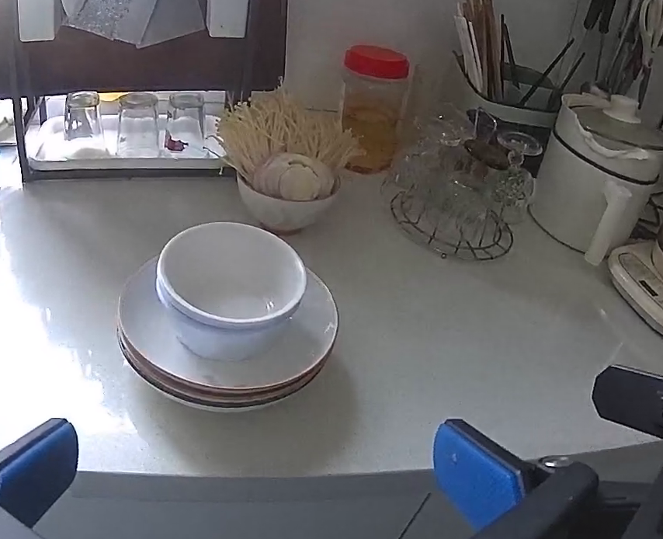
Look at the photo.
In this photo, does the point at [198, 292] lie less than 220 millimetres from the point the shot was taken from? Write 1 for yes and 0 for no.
0
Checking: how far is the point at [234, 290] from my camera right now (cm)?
52.1 centimetres
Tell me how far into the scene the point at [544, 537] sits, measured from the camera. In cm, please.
7.6 centimetres
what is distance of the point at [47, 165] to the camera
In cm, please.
67.5 centimetres
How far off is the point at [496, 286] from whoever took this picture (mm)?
672 millimetres
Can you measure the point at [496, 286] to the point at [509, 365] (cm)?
13.0 centimetres
